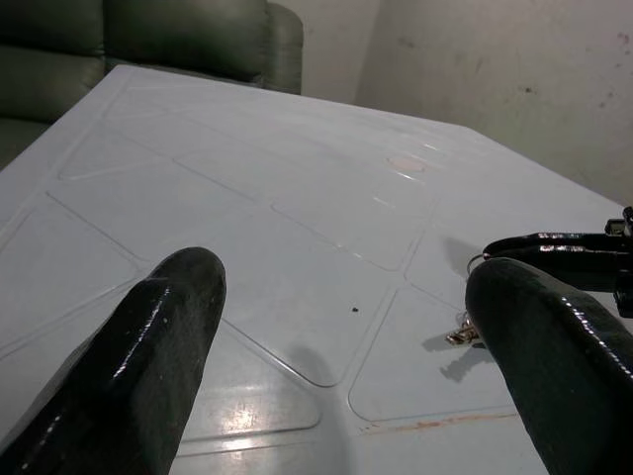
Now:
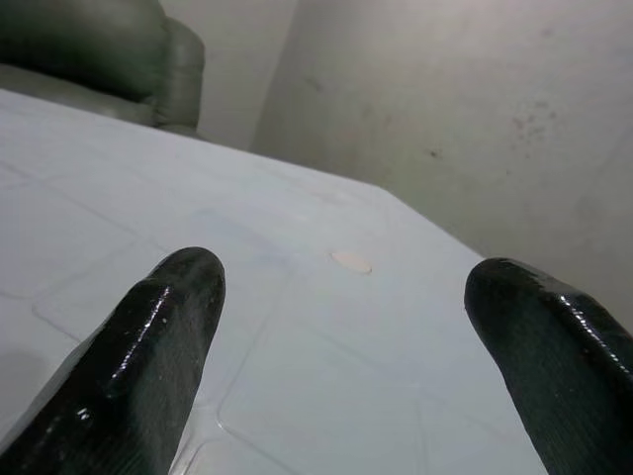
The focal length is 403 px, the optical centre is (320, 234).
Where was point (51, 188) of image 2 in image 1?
[181, 116]
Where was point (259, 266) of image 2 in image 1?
[324, 160]
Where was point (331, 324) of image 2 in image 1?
[375, 190]
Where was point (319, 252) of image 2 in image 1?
[381, 158]
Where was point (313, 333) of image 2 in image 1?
[356, 192]
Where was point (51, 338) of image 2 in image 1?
[182, 173]
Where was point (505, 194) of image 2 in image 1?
[607, 119]
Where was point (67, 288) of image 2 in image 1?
[190, 156]
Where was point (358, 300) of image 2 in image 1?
[405, 183]
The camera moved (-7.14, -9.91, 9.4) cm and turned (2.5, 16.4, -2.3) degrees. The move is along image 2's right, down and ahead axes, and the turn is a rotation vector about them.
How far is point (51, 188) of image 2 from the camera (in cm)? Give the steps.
Same point in image 1: (181, 116)
Lens distortion: small
Corrected for the turn = (181, 116) rotated by (-2.5, -16.4, 2.3) degrees = (42, 109)
Disparity in y = 109 - 188 = -79 px
Pixels from centre = 109 - 234 = -125 px
Depth = (focal length * move down - pixels from centre * move ahead) / disparity = (403 * (-9.91) - (-125) * 9.4) / (-79) = (-3993.73 - (-1175)) / (-79) = -2818.73 / (-79) = 35.7 cm
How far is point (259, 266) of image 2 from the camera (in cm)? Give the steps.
Same point in image 1: (324, 160)
Lens distortion: small
Corrected for the turn = (324, 160) rotated by (-2.5, -16.4, 2.3) degrees = (209, 174)
Disparity in y = 174 - 266 = -92 px
Pixels from centre = 174 - 234 = -60 px
Depth = (focal length * move down - pixels from centre * move ahead) / disparity = (403 * (-9.91) - (-60) * 9.4) / (-92) = (-3993.73 - (-564)) / (-92) = -3429.73 / (-92) = 37.3 cm
